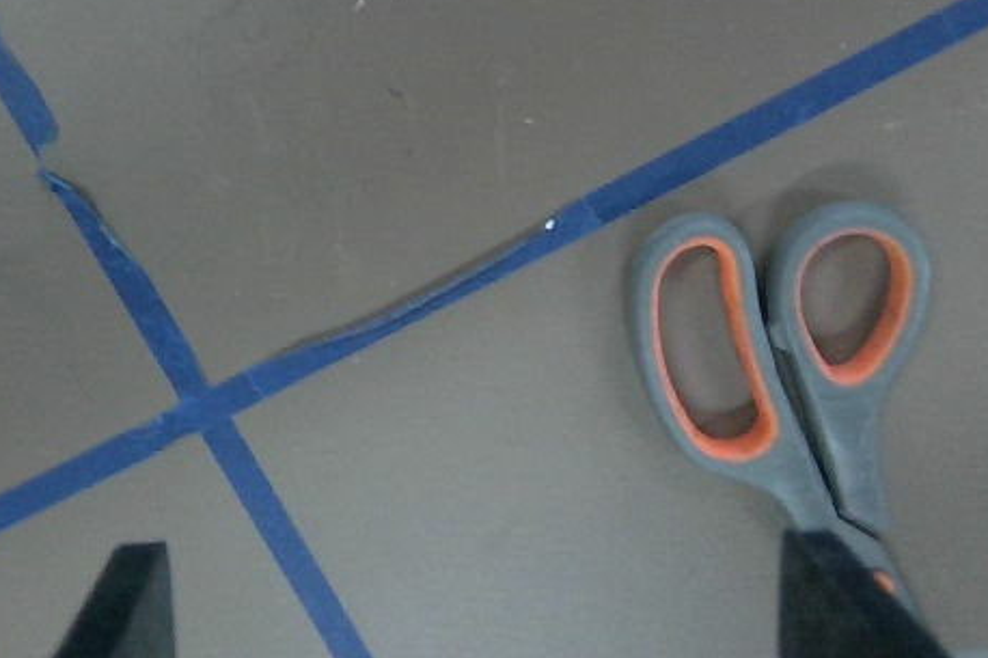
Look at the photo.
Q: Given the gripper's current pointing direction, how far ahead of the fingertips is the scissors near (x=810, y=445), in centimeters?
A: 11.6 cm
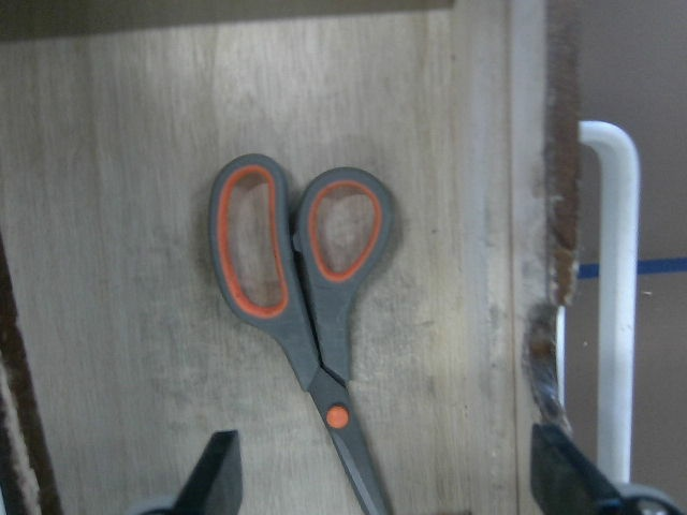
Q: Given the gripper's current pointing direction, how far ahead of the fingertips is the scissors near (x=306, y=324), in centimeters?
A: 5.7 cm
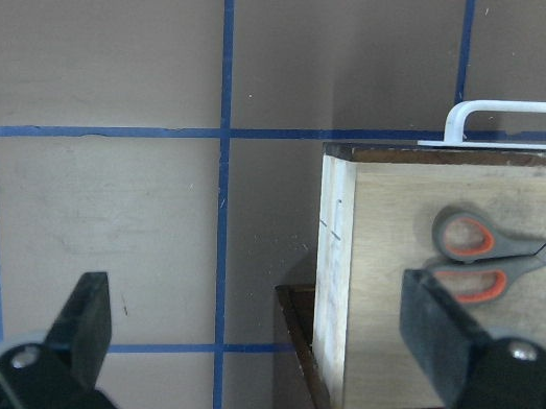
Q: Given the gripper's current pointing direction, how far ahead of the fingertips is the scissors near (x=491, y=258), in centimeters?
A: 22.9 cm
